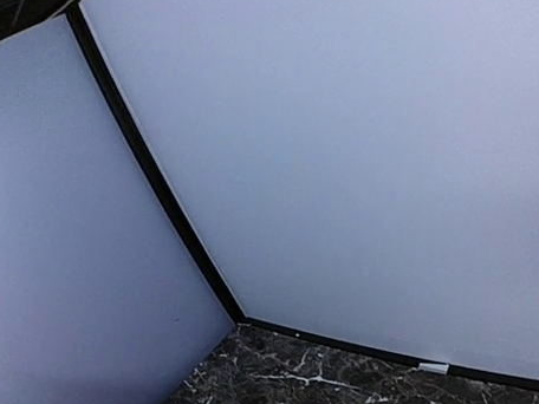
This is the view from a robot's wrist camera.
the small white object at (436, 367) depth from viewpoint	0.736 m
